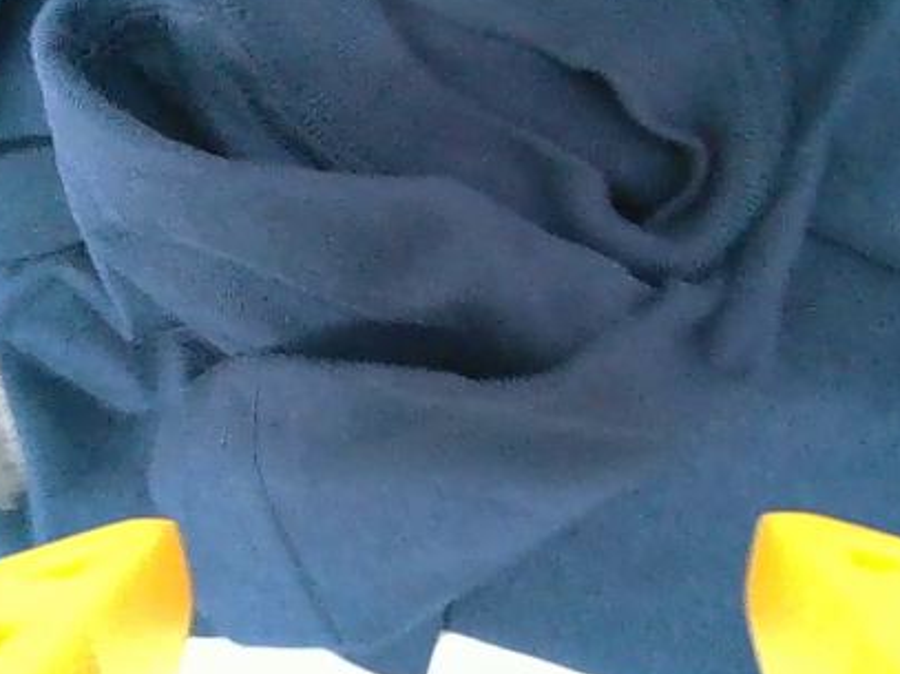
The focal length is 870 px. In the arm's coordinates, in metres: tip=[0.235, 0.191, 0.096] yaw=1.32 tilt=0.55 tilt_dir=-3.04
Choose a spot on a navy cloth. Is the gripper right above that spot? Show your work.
Navy cloth: pixel (485, 153)
Spot straight below the gripper: (521, 475)
Offset right in the image ≈ -0.007 m
Offset up in the image ≈ 0.052 m
Image right, in the arm's axes = (cos(yaw), sin(yaw)) = (cos(1.32), sin(1.32)) = (0.248, 0.969)
Image up, in the arm's axes = (-sin(yaw), cos(yaw)) = (-0.969, 0.248)
Move = offset right × image right + offset up × image up = -0.007 × (0.248, 0.969) + 0.052 × (-0.969, 0.248) = (-0.052, 0.006) m
New position = tip + move = (0.235, 0.191) + (-0.052, 0.006) = (0.183, 0.197) m
Length of the move = √((-0.052)² + 0.006²) = 0.052 m
Lined up (within 0.02 m)? 0.052 ≥ 0.02, so no
